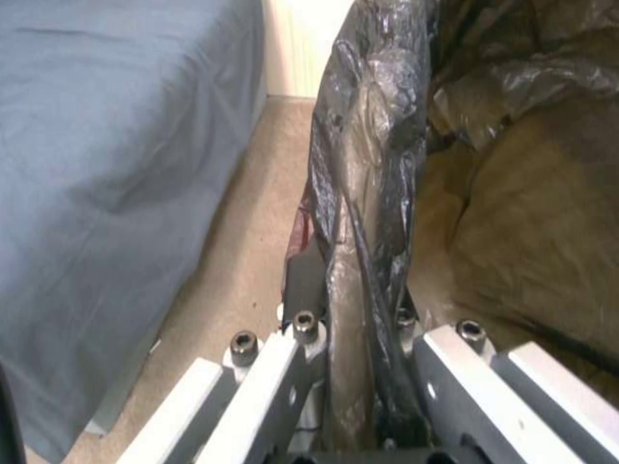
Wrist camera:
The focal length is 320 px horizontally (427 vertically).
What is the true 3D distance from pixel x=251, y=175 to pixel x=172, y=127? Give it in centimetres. Approx. 35.7 centimetres.
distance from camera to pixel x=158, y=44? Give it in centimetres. Approx. 51.4 centimetres.
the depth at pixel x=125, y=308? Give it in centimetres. Approx. 38.5 centimetres.
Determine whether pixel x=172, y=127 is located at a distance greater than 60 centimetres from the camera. No.
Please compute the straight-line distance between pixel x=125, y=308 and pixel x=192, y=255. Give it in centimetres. Approx. 13.4 centimetres.
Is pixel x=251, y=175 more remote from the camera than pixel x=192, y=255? Yes.
